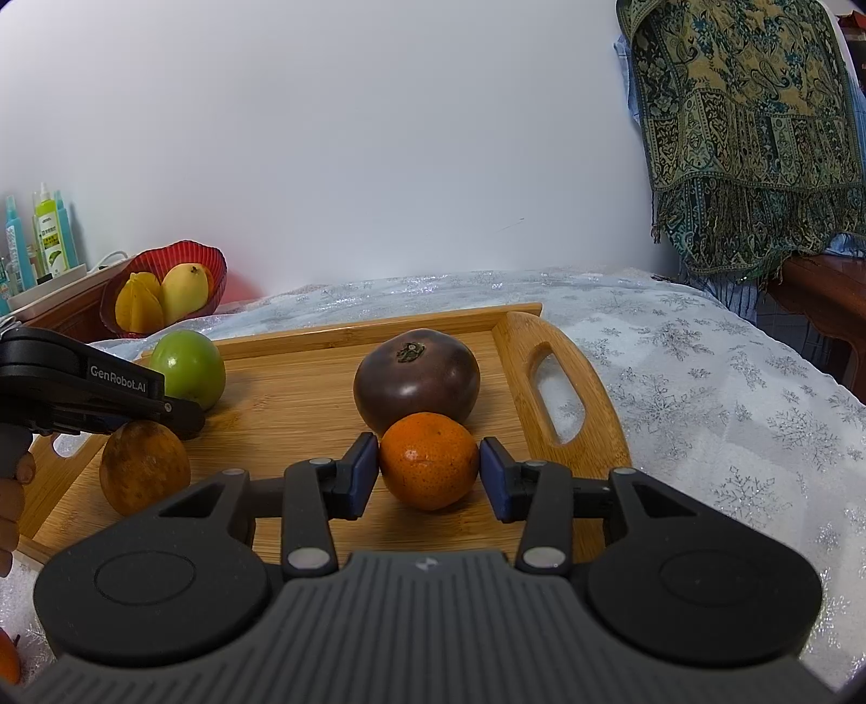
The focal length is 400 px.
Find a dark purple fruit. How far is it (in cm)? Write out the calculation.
Position in the image: (422, 370)
Edge pixels: (353, 389), (479, 370)
Size in pixels = √((479 - 353)² + (389 - 370)²) = 127 px
Actual size ≈ 6.6 cm
Depth = focal length × actual size / size in pixels = 400 × 6.6 / 127 = 20.8 cm
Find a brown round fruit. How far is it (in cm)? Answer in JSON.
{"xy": [145, 463], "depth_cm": 14.6}
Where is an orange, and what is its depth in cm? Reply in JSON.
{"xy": [428, 455], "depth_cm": 13.1}
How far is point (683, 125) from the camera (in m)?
0.457
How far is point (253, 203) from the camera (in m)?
0.611
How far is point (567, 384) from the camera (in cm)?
23.3
